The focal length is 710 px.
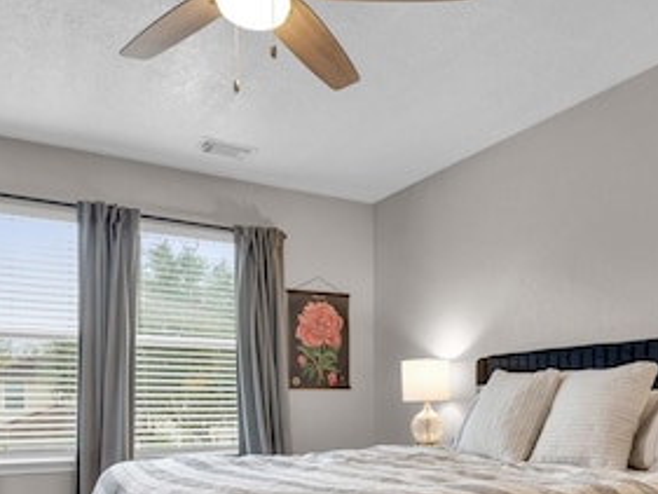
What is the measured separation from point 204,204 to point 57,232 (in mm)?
1041

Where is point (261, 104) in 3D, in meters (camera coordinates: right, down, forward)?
(-0.36, -0.80, 4.30)

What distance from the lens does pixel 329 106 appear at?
14.2 ft

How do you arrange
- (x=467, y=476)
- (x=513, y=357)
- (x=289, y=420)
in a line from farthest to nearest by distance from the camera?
(x=289, y=420), (x=513, y=357), (x=467, y=476)

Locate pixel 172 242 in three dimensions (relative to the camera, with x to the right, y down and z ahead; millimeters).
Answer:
(-1116, -9, 5457)

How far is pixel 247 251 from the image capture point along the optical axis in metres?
5.54

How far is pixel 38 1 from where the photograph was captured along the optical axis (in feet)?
10.9

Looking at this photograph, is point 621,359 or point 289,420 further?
point 289,420

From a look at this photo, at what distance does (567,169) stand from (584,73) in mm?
607

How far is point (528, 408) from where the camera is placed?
3.36 m

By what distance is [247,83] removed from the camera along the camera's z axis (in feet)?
13.3

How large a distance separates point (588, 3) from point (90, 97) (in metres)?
2.72

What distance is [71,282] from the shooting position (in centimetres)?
502

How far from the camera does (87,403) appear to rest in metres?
4.80

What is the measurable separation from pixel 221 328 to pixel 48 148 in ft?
5.47

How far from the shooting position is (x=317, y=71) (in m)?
2.92

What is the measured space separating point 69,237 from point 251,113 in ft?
5.26

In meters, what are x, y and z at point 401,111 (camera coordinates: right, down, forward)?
(0.45, -0.79, 4.34)

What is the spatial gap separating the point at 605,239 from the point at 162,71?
8.23ft

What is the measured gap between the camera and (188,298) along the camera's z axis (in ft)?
17.8

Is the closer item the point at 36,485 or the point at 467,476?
the point at 467,476

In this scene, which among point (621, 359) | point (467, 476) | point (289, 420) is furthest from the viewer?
point (289, 420)

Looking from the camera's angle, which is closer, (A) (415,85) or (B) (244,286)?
(A) (415,85)
